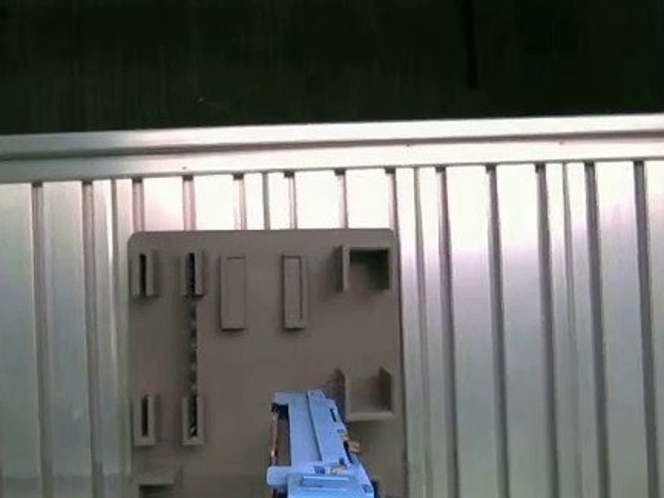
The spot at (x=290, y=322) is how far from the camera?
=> about 45.1 centimeters
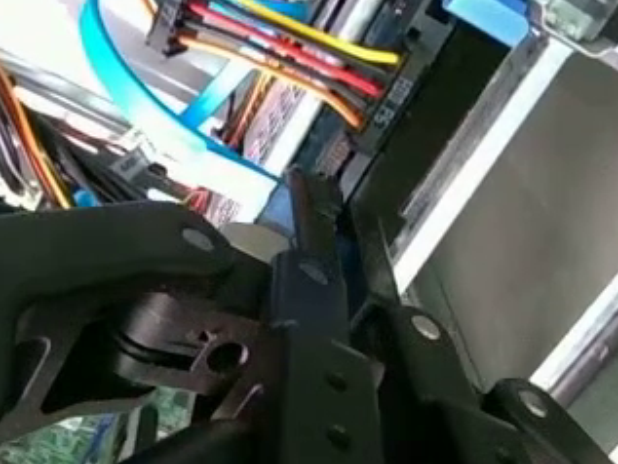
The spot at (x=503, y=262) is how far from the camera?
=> about 27.1 centimeters
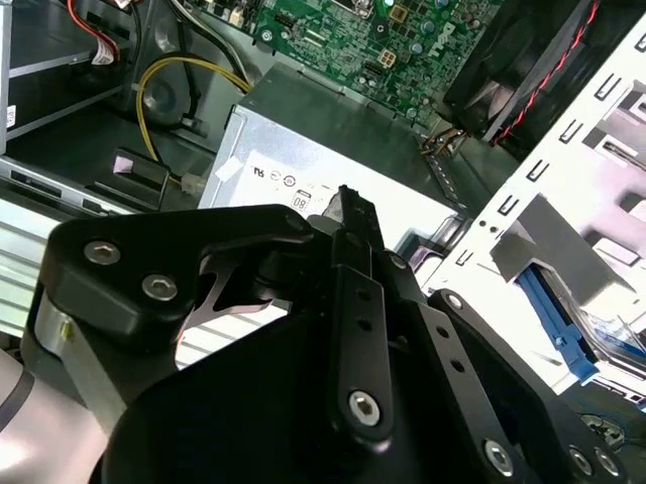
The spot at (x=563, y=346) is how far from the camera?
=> about 30.8 centimeters
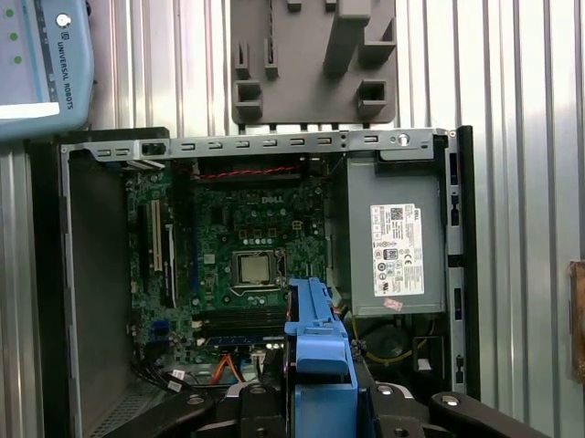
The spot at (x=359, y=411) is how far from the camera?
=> about 12.1 centimeters
